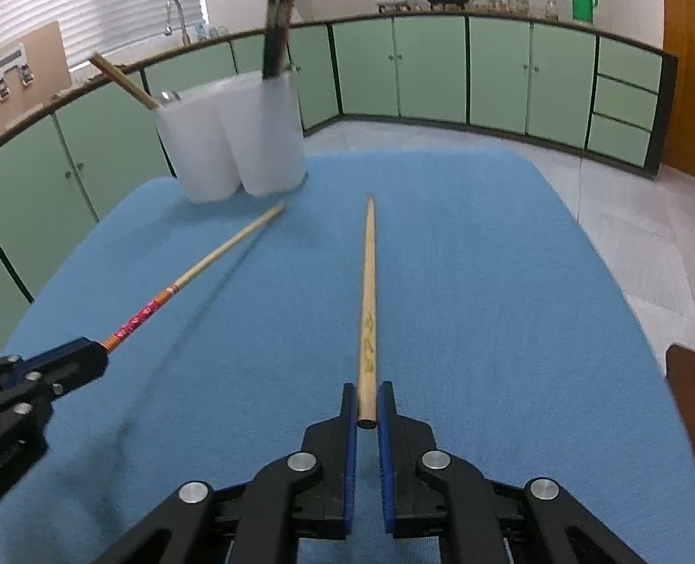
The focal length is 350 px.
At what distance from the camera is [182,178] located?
34.2 cm

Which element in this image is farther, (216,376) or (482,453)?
(216,376)

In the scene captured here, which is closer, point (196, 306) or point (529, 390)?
point (529, 390)

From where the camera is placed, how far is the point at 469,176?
1.116 feet

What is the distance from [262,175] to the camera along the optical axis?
1.098 ft

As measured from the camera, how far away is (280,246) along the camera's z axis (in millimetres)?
278

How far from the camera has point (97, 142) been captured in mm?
1080

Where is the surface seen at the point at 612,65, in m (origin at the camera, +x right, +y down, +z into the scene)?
(1.333, -1.154, 1.156)

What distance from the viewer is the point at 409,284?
0.738 feet

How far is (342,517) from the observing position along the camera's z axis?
0.205ft

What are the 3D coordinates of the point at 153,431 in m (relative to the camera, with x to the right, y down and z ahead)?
(-0.111, 0.082, 0.163)

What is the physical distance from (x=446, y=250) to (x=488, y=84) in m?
1.955

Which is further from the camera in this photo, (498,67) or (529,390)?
(498,67)

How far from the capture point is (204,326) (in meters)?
0.221

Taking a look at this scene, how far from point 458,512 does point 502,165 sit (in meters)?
0.386

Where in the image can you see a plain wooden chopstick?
(367,302)

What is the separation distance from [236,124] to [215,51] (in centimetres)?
153.7

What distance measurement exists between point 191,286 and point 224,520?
0.732ft
